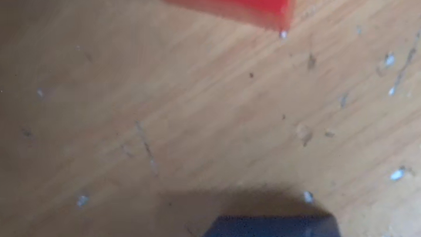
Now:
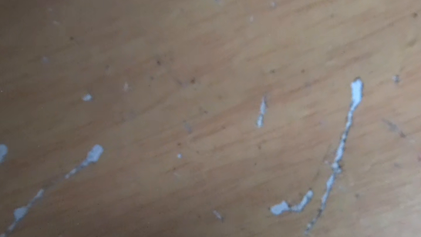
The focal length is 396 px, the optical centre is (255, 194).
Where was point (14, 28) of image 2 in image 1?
out of view
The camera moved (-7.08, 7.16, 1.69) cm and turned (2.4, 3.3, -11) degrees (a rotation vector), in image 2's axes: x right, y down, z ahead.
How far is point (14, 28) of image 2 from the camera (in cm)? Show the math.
Match in image 1: out of view, so can't triangulate
Depth ≈ 9.7 cm
